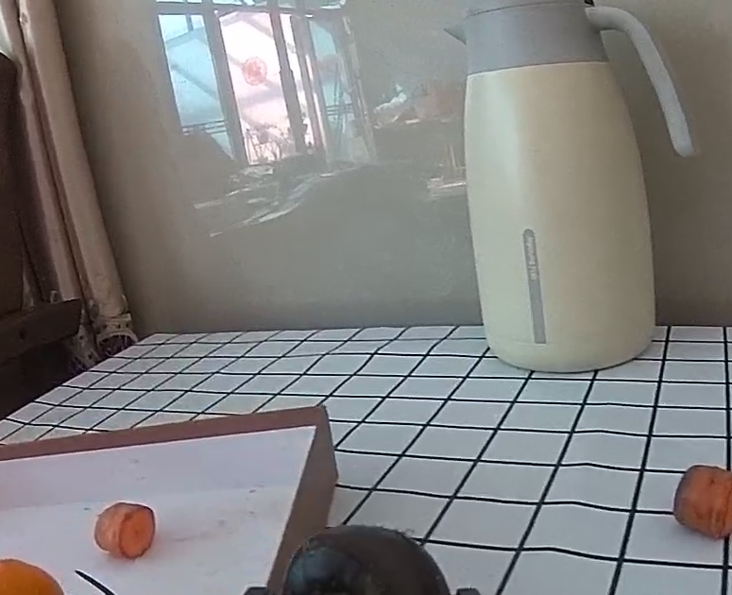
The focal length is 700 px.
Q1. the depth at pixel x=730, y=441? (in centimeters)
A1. About 35.3 centimeters

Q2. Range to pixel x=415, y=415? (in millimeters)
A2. About 463 millimeters

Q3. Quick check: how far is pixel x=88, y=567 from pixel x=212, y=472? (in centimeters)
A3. About 9.1 centimeters

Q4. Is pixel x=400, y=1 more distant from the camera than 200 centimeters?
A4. Nope

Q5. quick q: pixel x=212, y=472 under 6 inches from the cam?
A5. Nope

